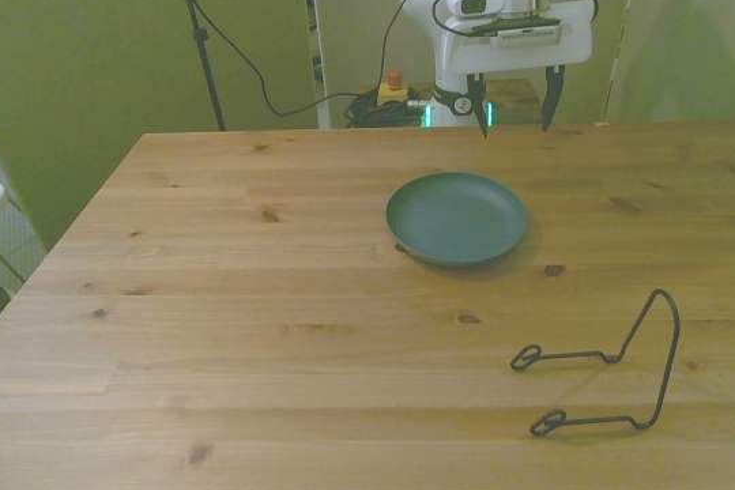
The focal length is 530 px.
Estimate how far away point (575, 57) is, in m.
0.702
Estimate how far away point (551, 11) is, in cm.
67.6
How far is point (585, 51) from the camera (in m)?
0.697
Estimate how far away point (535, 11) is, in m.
0.654
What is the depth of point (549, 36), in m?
0.692
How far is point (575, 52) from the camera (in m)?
0.698
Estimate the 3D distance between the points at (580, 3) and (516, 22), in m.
0.092
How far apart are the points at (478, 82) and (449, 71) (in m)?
0.045
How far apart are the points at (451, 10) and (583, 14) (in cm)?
17.0
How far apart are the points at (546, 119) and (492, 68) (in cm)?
11.3
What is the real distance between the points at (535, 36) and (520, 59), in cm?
3.4
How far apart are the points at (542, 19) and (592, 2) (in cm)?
7.1
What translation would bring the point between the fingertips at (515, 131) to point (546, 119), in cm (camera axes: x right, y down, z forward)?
3.9, -1.6, -2.0
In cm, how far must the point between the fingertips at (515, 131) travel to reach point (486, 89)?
8.4
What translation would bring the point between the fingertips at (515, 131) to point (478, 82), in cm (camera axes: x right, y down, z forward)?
-6.1, -6.4, -4.4
